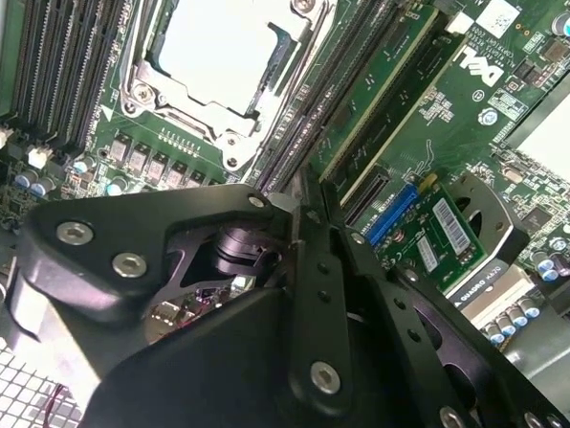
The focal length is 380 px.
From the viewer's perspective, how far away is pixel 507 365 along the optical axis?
0.321 ft

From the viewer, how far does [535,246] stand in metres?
0.21

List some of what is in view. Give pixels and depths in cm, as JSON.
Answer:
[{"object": "CPU socket", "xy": [225, 51], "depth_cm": 16.1}]

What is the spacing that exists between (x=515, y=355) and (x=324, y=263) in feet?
0.67

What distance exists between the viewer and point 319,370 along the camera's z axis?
0.221ft

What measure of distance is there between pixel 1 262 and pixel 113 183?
8.5 cm

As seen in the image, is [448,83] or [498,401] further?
[448,83]

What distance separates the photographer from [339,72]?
167mm

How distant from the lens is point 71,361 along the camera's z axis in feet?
0.21

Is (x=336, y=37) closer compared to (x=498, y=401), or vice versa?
(x=498, y=401)

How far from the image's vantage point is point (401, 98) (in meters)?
0.16

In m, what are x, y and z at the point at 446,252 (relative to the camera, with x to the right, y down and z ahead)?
(0.063, 0.015, 0.148)

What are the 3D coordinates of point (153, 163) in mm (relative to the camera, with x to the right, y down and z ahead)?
(-67, -26, 193)

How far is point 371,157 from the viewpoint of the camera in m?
0.16

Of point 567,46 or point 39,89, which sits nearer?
point 567,46

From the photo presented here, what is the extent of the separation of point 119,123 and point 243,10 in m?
0.09

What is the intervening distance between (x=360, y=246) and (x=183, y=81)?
0.354 ft

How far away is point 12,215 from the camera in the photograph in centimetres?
22.7
